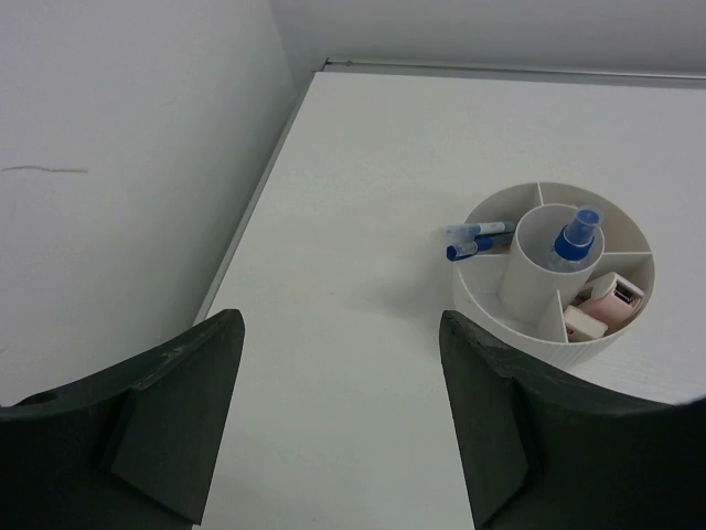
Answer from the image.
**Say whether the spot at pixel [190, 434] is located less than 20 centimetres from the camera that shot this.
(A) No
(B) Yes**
B

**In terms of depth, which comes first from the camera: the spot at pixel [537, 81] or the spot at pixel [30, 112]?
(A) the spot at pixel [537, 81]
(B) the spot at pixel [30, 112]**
B

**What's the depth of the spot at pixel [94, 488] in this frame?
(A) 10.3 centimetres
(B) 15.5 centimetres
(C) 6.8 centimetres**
C

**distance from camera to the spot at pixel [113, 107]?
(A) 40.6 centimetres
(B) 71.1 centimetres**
A

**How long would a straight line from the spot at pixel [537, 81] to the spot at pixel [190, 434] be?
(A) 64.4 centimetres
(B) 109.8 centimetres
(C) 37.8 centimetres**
A

